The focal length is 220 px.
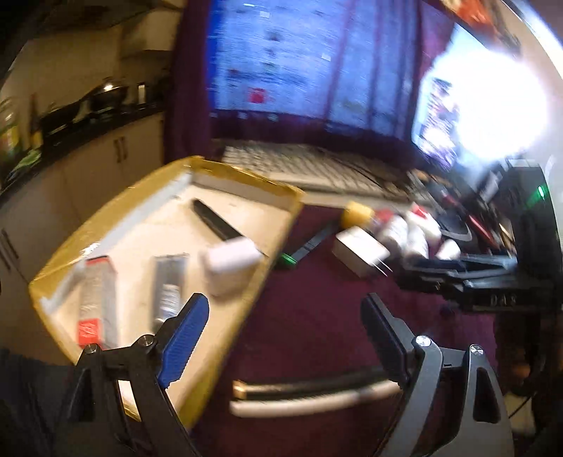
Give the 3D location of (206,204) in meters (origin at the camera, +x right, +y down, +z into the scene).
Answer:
(-0.102, -0.045, 0.277)

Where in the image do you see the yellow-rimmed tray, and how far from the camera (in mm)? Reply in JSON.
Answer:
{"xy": [243, 183], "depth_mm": 287}

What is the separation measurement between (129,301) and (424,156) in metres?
0.478

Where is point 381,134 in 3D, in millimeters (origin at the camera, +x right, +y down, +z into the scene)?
(197, -206, 362)

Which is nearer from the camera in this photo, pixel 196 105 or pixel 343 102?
pixel 196 105

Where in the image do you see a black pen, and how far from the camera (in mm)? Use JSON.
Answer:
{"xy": [214, 221], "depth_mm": 238}

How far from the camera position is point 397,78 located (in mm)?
272

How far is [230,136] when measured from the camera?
13.86 inches

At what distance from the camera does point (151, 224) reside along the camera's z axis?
0.746 feet

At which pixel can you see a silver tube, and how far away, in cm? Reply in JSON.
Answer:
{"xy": [169, 281], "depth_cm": 16.1}

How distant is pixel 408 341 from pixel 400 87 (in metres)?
0.423

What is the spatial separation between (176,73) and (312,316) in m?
0.368

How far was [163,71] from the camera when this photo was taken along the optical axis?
4.003 feet

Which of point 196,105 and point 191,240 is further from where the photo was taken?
point 196,105

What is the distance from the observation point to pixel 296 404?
0.116 m

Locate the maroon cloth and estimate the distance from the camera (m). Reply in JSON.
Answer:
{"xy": [316, 316], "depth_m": 0.174}

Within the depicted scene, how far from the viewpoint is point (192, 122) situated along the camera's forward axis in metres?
0.275

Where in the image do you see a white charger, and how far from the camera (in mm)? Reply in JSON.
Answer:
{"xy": [229, 264], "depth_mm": 155}

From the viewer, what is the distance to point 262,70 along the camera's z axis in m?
0.300

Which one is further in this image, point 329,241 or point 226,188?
point 226,188

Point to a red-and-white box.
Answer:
(96, 299)

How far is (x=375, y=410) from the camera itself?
0.111 metres

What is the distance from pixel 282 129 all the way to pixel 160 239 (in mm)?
267
